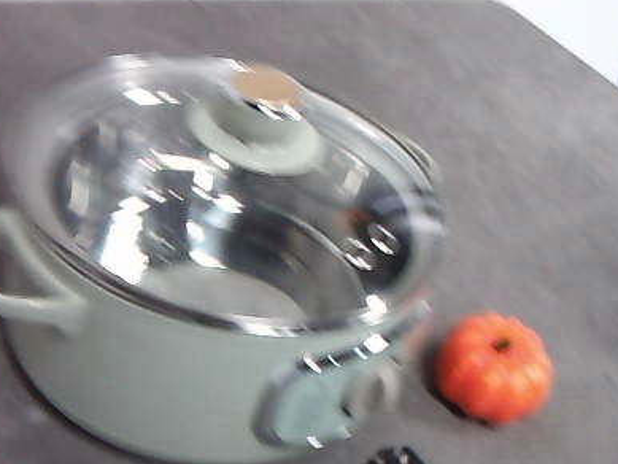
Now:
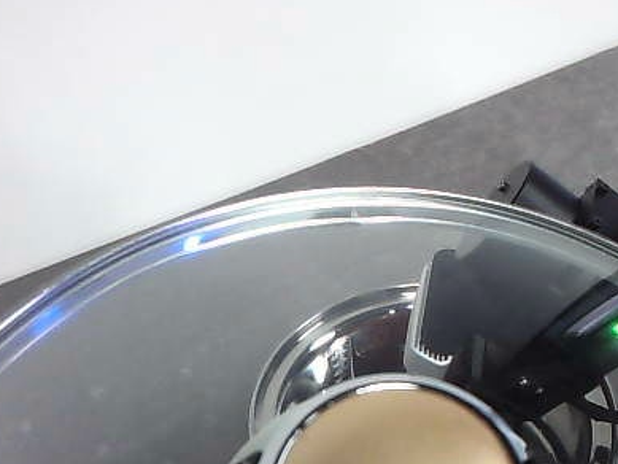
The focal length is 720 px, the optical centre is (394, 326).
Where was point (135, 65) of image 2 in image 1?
out of view
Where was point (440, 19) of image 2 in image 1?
out of view
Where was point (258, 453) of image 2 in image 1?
moved
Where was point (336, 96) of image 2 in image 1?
out of view
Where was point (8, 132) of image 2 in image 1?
out of view
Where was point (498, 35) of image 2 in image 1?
out of view
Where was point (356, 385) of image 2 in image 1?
moved
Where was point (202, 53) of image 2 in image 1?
out of view
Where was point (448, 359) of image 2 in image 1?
out of view
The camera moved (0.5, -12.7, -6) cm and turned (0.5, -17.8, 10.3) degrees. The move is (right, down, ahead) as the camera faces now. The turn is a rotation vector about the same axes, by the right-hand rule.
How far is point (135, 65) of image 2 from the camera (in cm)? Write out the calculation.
Match in image 1: out of view, so can't triangulate
Estimated depth: about 73.2 cm
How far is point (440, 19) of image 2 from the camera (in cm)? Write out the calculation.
Match in image 1: out of view, so can't triangulate
Estimated depth: about 93.0 cm
